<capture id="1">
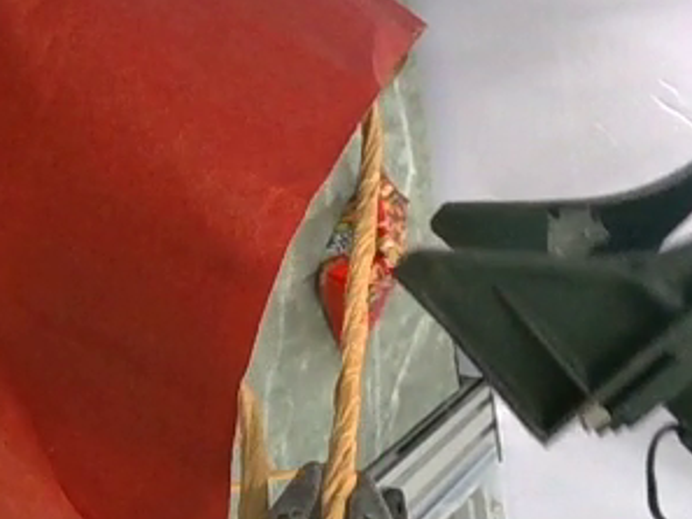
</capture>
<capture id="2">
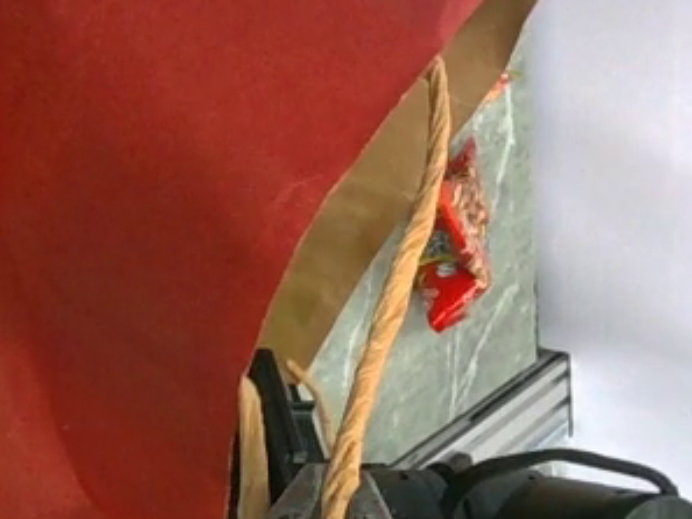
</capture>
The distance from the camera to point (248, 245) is 15 centimetres.
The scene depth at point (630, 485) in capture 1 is 85 centimetres.
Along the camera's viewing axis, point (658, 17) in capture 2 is 76 centimetres out.
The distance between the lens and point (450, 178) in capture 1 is 86 centimetres.
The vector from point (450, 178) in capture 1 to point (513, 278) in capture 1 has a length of 56 centimetres.
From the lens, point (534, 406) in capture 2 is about 86 centimetres away.
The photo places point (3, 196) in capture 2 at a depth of 17 centimetres.
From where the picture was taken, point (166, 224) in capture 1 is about 16 centimetres away.
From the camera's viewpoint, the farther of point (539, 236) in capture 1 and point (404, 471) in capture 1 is point (404, 471) in capture 1.
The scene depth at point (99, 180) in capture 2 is 16 centimetres.
